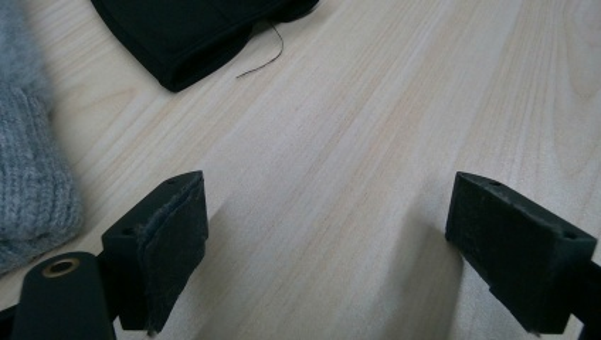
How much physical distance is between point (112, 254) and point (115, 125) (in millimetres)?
83

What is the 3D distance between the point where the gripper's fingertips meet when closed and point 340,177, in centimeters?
0.7

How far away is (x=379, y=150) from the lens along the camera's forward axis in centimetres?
12.1

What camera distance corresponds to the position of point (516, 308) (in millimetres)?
69

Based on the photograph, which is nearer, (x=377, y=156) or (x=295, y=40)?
(x=377, y=156)

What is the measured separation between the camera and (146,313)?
6.3 centimetres

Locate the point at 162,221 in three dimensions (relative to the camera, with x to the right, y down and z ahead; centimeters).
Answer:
(-3.0, 1.1, 6.8)

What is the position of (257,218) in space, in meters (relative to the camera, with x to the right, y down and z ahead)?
(-0.015, 0.017, 0.108)

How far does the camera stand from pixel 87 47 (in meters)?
0.14

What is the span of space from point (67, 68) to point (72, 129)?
0.119 ft

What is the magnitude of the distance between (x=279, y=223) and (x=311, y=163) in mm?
26

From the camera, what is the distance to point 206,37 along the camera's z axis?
0.13 m

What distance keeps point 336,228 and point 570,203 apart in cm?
8.7

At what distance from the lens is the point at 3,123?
0.334 feet

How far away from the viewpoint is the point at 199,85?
0.14 m

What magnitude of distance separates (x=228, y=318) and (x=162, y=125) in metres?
0.08

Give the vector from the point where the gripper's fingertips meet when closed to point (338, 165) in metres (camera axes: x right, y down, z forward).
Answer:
(0.005, -0.009, 0.004)

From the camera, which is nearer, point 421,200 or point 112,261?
point 112,261

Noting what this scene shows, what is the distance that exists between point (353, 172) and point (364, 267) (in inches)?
1.37

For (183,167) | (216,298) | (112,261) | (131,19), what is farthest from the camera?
(131,19)

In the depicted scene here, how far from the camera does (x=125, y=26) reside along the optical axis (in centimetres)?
14.0

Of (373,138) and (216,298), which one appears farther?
(373,138)

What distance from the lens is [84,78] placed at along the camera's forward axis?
136 millimetres

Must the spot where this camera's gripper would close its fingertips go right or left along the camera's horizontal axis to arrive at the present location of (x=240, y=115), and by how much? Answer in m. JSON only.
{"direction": "left", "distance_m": 0.035}

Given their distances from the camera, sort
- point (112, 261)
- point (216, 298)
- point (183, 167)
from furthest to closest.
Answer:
point (183, 167)
point (216, 298)
point (112, 261)

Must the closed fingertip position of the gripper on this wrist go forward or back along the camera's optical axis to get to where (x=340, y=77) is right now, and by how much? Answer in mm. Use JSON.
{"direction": "forward", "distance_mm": 25}

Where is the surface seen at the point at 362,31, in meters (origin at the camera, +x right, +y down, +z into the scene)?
(0.030, -0.069, 0.152)
